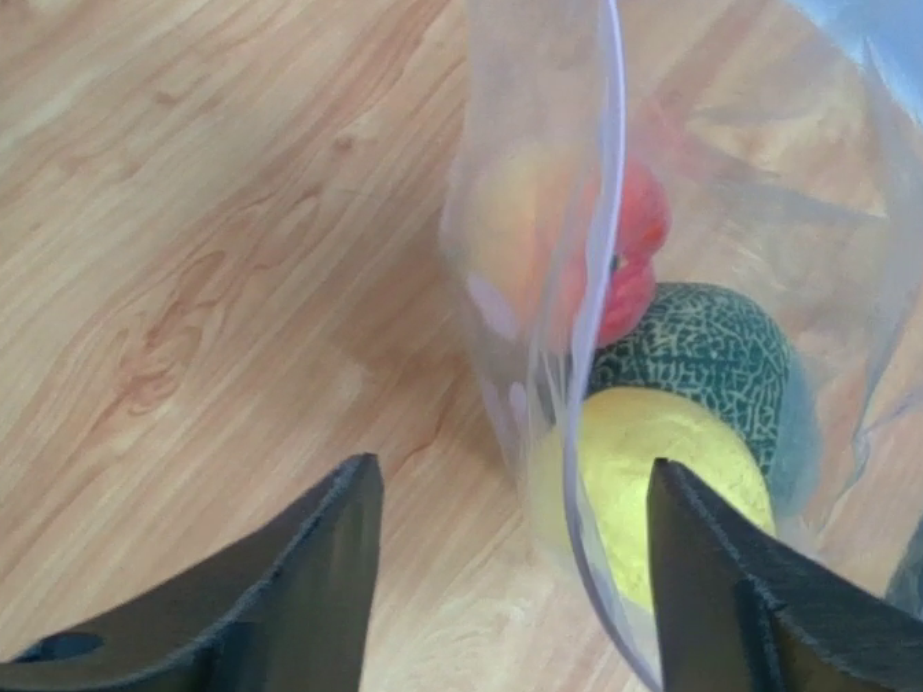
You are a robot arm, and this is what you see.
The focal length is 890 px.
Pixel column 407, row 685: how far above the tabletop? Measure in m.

Its height is 0.000 metres.

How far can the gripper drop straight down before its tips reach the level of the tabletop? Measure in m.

The drop is 0.271 metres.

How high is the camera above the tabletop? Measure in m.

It's 0.414 metres up.

